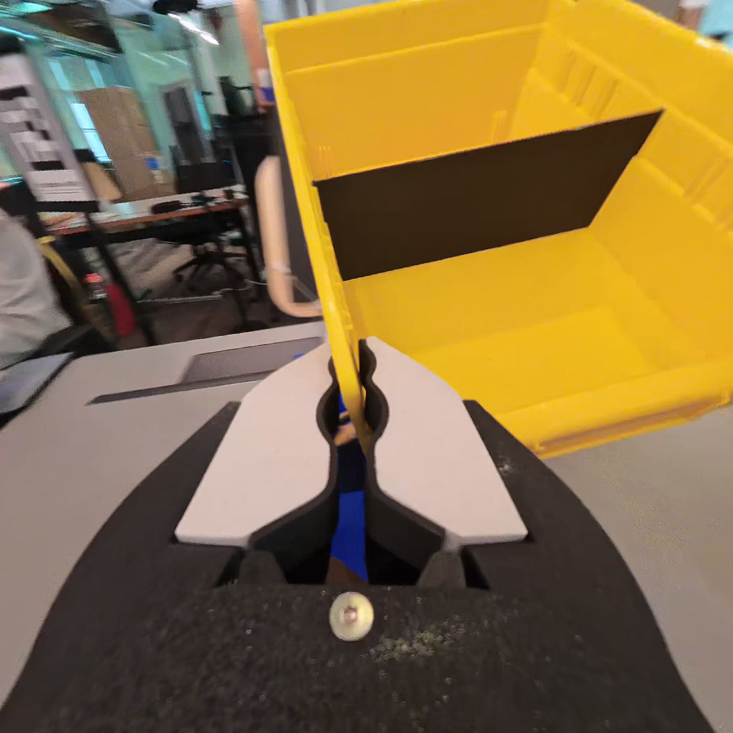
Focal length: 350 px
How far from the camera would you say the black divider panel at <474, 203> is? Approximately 21.3 cm
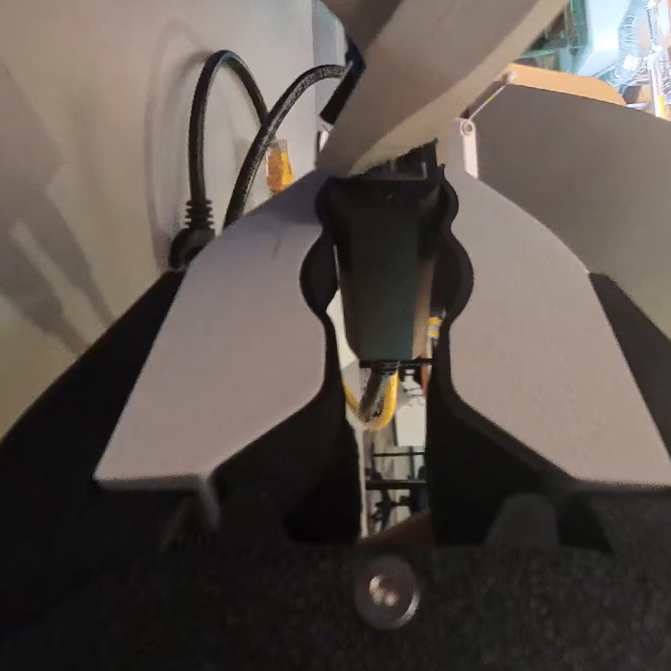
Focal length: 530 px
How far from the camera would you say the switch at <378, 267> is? Approximately 11.0 cm
